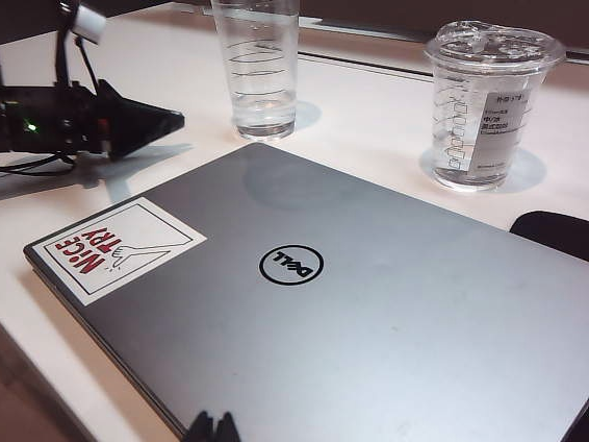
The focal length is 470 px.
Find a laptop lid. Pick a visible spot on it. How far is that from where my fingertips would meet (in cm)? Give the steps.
Where the fingertips would meet: at (217, 433), depth ≈ 9.6 cm
Laptop lid: at (339, 314), depth ≈ 25.6 cm
Forward = object depth − fingertip depth = 25.6 − 9.6 = 16.0 cm
Right of the fingertips ≈ 5.1 cm
Down from the fingertips ≈ -0.2 cm
Total distance = √(forward² + right² + down²) = √(16.0² + 5.1² + (-0.2)²) = 16.8 cm
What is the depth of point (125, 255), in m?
0.317
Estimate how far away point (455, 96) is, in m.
0.346
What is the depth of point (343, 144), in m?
0.474
